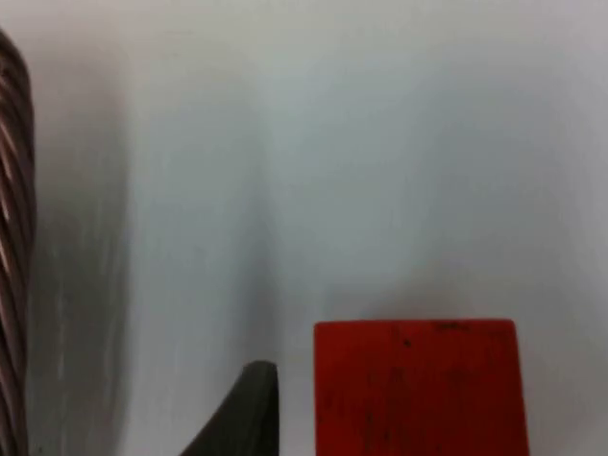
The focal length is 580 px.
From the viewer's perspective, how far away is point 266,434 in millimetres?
89

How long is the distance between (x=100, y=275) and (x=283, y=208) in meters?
0.07

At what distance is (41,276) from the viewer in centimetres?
21.8

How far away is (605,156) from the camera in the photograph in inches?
7.96

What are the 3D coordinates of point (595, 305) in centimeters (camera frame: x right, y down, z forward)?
(9.3, 2.5, 18.8)

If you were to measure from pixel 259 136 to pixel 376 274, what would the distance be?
0.226 feet

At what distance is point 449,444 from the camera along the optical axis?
13.6 cm

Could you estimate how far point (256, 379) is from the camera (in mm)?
105

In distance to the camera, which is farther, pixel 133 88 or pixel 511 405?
pixel 133 88

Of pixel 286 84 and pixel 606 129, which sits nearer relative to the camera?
pixel 606 129

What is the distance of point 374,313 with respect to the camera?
19.7cm

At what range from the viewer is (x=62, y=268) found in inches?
8.57

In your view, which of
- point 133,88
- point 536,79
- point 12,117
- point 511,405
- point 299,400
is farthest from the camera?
point 133,88

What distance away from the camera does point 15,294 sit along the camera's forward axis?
146 millimetres

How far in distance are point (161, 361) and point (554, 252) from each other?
5.42 inches

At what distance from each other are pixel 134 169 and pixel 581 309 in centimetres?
16.5

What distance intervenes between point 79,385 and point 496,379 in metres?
0.14

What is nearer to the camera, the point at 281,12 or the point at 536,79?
the point at 536,79

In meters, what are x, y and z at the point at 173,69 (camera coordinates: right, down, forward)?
(-0.052, -0.063, 0.236)

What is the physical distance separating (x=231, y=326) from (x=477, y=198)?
96 mm

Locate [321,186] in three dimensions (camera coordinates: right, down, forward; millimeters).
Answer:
(6, -15, 213)

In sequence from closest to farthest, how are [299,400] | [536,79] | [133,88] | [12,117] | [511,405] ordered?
1. [511,405]
2. [12,117]
3. [299,400]
4. [536,79]
5. [133,88]

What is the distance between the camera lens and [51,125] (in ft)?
0.78
